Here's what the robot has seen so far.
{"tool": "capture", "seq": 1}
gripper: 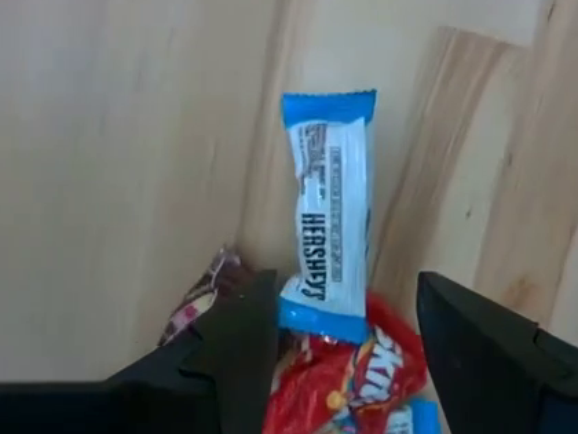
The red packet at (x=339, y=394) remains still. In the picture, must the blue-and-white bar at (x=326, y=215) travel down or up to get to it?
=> down
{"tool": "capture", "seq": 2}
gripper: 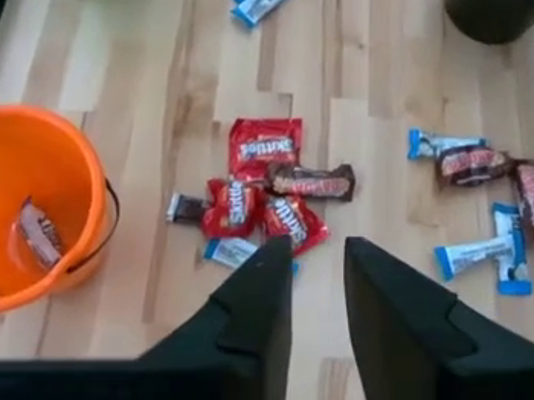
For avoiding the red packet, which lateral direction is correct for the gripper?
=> right
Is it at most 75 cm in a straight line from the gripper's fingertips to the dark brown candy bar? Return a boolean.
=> true
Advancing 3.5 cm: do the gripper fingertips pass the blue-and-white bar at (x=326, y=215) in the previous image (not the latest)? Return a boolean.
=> false
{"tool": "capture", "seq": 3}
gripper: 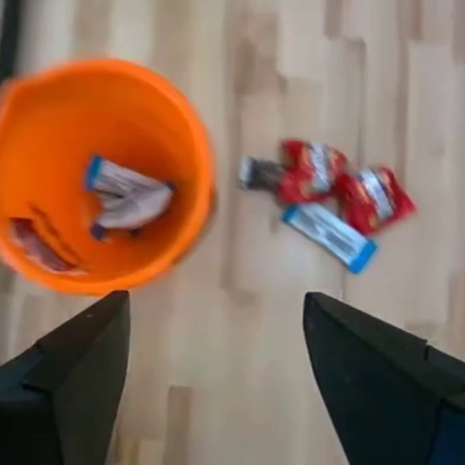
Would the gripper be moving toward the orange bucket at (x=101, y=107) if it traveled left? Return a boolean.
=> true
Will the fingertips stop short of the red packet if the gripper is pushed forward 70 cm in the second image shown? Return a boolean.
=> false
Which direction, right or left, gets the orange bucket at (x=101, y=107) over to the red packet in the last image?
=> right
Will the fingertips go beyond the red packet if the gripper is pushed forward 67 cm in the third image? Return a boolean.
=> true
